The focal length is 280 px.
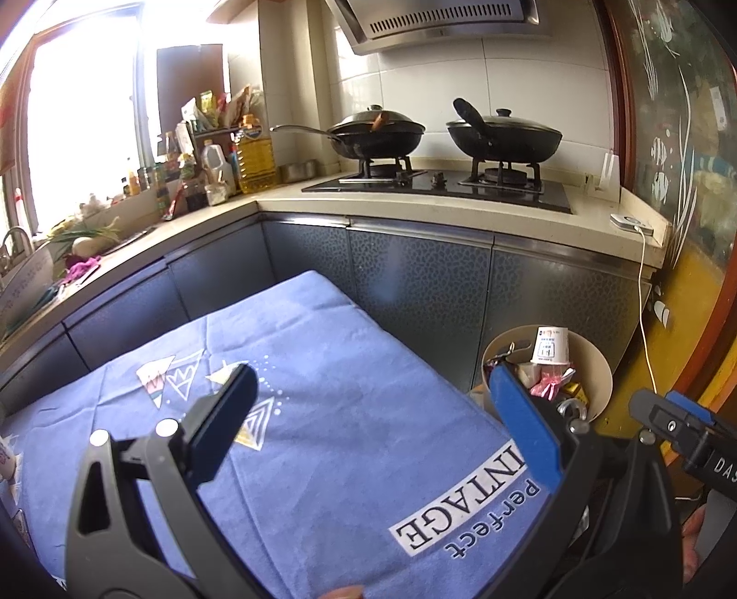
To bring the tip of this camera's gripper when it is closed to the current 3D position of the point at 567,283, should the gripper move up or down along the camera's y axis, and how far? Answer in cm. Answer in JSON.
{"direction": "up", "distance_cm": 5.2}

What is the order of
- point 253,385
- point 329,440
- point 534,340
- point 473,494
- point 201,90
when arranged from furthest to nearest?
1. point 201,90
2. point 534,340
3. point 329,440
4. point 473,494
5. point 253,385

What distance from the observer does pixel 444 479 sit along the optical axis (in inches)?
8.52

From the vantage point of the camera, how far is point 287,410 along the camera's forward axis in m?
0.289

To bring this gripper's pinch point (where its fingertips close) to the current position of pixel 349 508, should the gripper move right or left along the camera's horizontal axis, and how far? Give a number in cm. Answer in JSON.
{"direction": "left", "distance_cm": 2.1}

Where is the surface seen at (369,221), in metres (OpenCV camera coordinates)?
(-0.010, -0.172, 0.685)

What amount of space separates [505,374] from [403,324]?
684 millimetres

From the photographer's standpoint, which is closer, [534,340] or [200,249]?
[534,340]

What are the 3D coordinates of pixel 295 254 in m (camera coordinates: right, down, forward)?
(-0.253, -0.122, 0.897)

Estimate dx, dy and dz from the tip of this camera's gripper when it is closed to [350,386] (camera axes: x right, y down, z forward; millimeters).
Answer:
(-26, 72, 178)

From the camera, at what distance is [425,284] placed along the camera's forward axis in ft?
2.214

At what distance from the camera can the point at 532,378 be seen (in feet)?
1.131

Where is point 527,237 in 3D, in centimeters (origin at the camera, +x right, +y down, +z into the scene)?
(28.8, -10.3, 47.1)

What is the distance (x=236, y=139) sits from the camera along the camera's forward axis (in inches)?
36.47

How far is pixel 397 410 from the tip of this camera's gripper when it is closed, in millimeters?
177

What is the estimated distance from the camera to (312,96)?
1040mm

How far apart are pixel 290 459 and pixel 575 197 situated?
0.831 metres

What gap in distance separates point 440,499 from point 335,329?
10.50 inches

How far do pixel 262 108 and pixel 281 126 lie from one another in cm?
64.8

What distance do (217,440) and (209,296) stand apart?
2.858 feet

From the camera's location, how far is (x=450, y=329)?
27.39 inches

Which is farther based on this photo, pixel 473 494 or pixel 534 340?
pixel 534 340

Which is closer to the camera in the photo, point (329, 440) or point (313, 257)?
point (329, 440)

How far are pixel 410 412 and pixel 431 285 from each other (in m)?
0.426

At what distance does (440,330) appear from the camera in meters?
0.716

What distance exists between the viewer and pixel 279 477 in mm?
226

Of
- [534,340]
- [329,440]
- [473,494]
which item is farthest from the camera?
[534,340]
